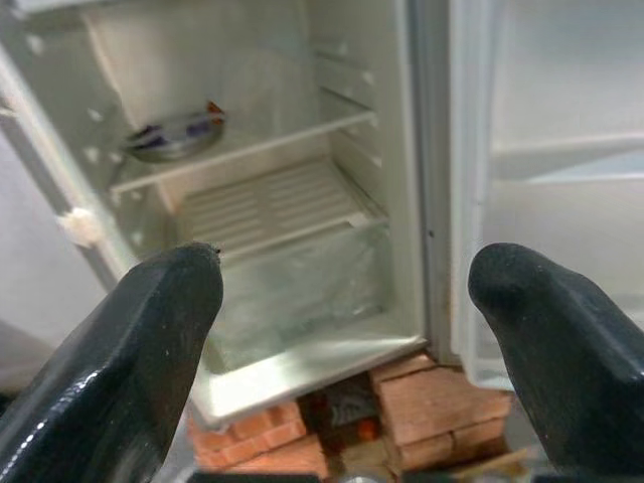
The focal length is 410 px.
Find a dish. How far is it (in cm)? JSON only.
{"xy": [176, 134], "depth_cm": 51.9}
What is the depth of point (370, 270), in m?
0.647
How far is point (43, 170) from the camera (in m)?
0.351
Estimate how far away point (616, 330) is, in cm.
6.4
